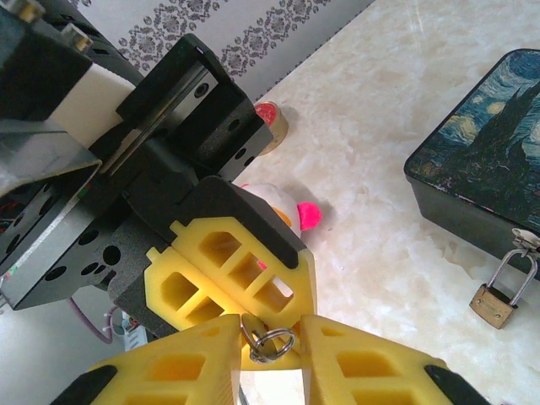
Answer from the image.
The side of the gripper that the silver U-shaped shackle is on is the right.
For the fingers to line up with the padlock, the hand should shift 19.1 cm right.
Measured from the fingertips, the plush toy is 32.9 cm away.
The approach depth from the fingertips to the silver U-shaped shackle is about 14.7 cm.
